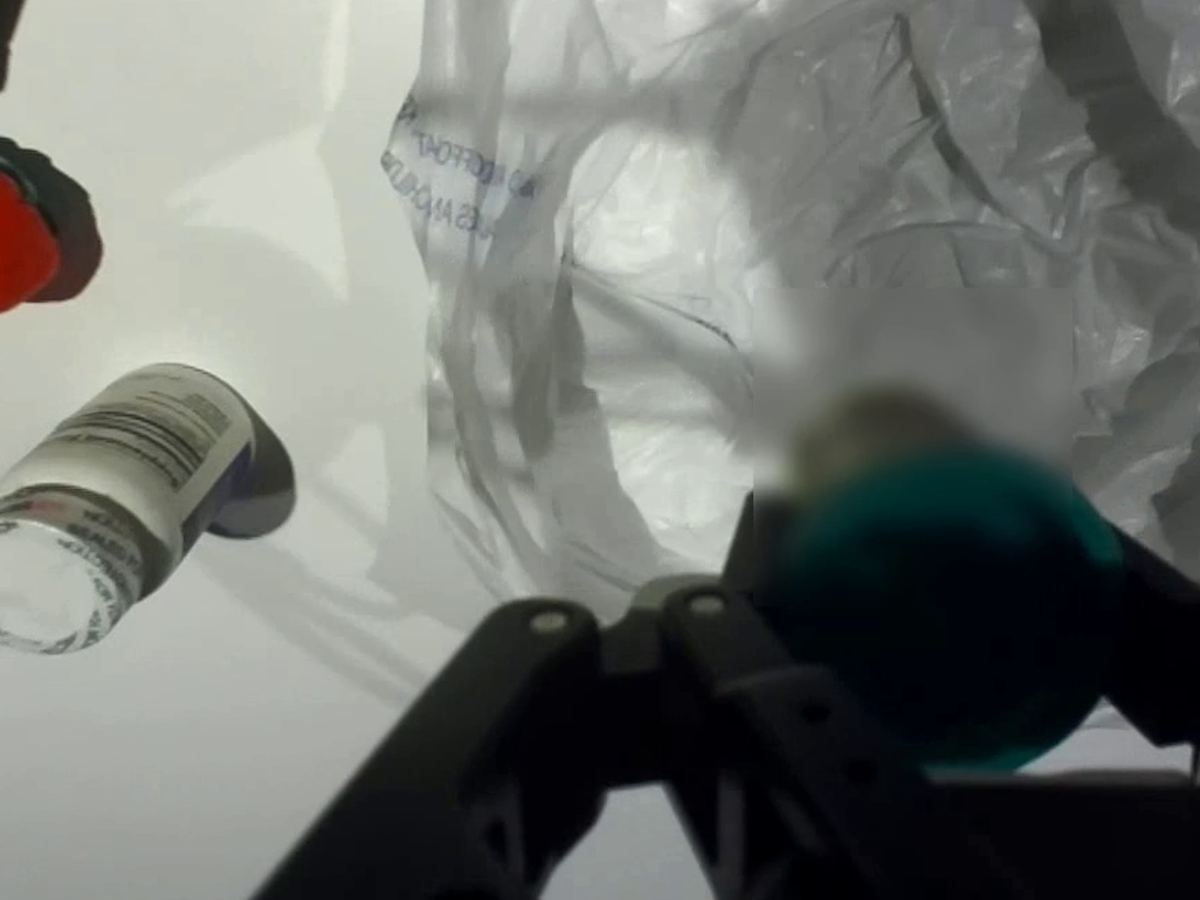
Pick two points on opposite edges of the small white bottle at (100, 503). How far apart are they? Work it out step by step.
True span ≈ 4.5 cm
Edge pixels: (43, 443), (167, 574)
Apparent span = √((167 − 43)² + (574 − 443)²) = 180 px
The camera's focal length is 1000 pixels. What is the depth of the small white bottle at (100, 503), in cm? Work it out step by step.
Depth = focal length × true span / apparent span = 1000 × 4.5 / 180 = 25.0 cm
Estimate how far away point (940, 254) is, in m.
0.293
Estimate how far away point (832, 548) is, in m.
0.130
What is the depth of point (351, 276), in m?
0.300
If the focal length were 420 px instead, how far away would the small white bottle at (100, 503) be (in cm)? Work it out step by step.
Depth = focal length × true span / apparent span = 420 × 4.5 / 180 = 10.5 cm
